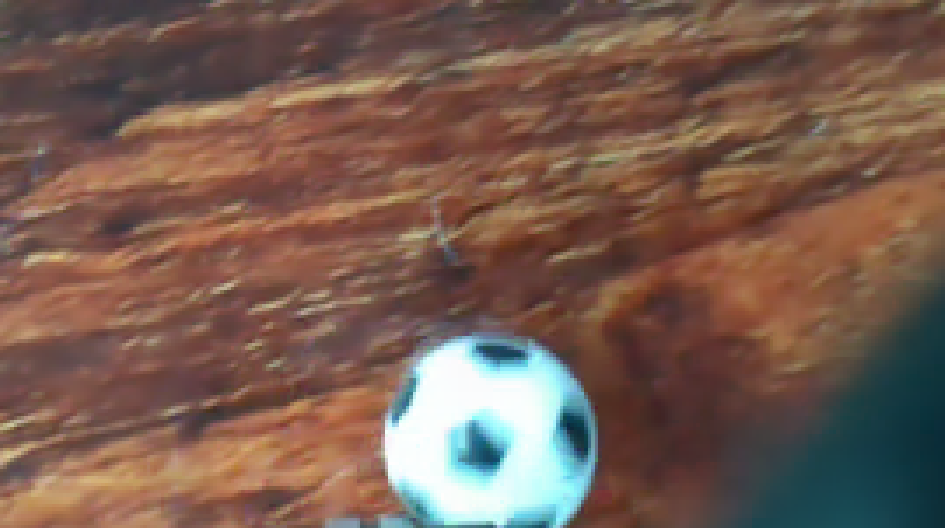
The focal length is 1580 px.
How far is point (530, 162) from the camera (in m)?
0.288
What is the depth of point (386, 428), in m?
0.283
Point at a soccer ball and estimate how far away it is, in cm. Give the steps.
Location: (495, 424)
Edge pixels: (391, 413), (596, 457)
Size in pixels = √((596 − 391)² + (457 − 413)²) = 210 px
Actual size ≈ 3.6 cm
Distance = focal length × actual size / size in pixels = 1580 × 3.6 / 210 = 27.1 cm
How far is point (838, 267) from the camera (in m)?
0.285
